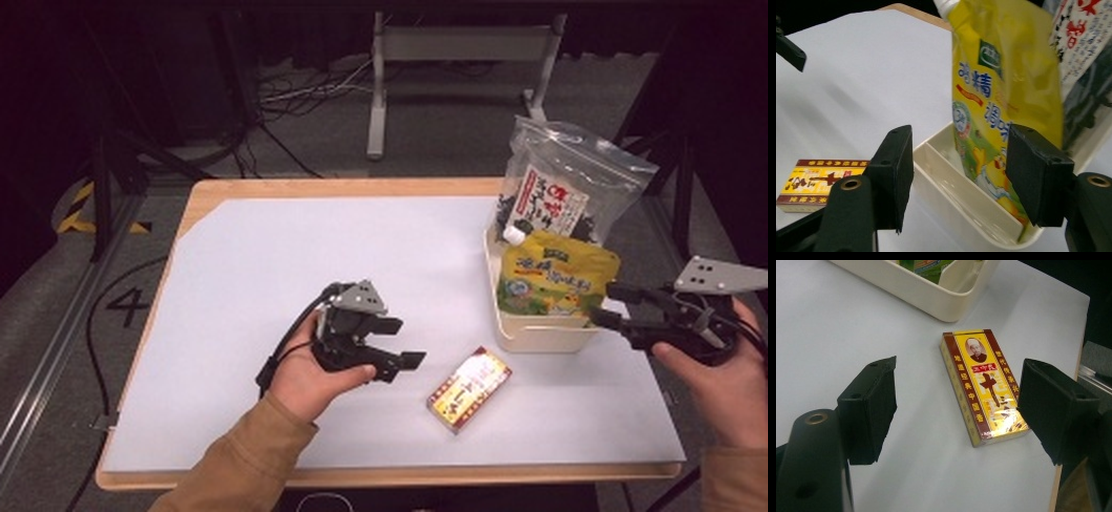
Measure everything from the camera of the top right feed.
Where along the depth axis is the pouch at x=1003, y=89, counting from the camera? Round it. I'd say 16cm.
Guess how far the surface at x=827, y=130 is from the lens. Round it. Depth: 35cm.
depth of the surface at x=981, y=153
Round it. Roughly 21cm from the viewpoint.
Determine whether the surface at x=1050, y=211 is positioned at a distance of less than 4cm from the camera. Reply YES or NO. NO
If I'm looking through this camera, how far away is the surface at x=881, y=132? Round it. 34cm from the camera.
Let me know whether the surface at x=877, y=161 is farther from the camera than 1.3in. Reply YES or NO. YES
